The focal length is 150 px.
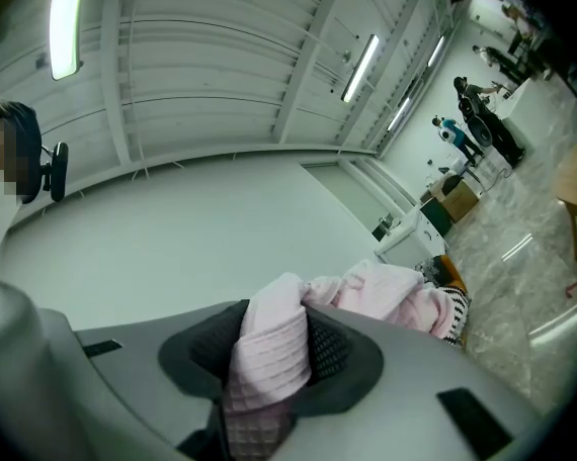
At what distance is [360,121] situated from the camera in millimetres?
2995

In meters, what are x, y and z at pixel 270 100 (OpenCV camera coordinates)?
(-0.192, -1.586, 1.505)

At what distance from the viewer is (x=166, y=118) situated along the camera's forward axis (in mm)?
964

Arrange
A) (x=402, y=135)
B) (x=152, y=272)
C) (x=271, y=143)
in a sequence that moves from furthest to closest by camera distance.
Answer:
(x=402, y=135), (x=271, y=143), (x=152, y=272)

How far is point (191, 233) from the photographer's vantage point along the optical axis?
0.959 metres

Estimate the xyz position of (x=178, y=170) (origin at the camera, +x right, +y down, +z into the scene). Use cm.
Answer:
(-111.0, -61.1, 126.6)

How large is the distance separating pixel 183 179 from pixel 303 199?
48.64 inches

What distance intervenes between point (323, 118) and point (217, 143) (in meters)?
1.907

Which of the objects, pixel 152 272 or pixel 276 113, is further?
pixel 276 113

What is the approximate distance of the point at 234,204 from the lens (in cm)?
125.4

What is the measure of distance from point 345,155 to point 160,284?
398.3 centimetres

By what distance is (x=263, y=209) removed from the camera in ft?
4.406

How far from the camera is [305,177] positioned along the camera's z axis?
195.4 cm

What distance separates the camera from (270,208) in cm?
137.9

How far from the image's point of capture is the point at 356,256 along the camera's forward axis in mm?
1412

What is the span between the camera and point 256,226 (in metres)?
1.203

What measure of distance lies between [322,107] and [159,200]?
2616mm

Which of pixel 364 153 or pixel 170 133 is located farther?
pixel 364 153

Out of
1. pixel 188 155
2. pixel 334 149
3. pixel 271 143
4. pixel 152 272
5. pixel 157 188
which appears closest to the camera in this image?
pixel 152 272

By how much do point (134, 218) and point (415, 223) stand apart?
2.438 m

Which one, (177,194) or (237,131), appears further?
(237,131)

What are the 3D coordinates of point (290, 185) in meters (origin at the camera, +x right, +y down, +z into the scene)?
(0.021, -0.518, 1.711)

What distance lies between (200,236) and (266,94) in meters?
1.737
